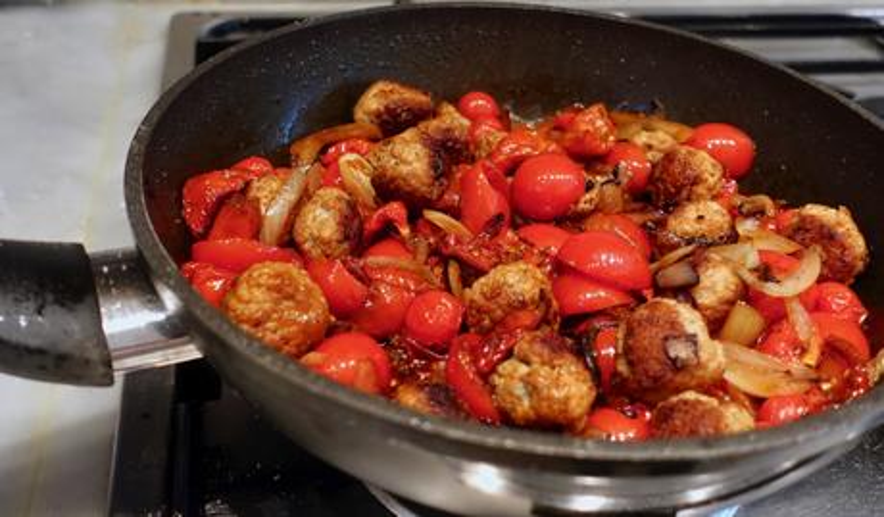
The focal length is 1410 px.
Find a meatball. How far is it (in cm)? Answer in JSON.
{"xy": [665, 350], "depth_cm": 47.1}
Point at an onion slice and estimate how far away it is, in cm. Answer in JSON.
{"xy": [790, 281], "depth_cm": 52.1}
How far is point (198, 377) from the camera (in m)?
0.546
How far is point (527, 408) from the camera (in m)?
0.464
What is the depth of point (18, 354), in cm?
43.7
